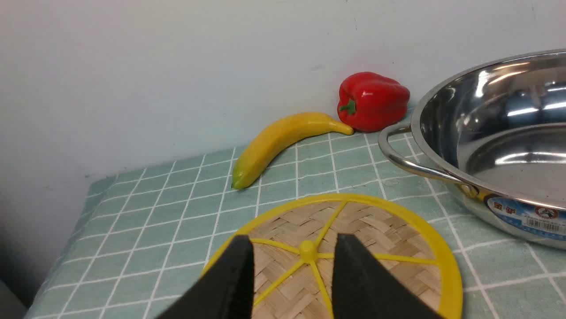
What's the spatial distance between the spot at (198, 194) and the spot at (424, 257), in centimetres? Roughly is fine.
29

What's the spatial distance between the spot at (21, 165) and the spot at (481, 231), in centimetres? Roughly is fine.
61

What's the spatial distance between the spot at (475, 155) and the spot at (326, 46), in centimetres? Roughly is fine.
23

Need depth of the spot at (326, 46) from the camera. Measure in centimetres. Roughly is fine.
52

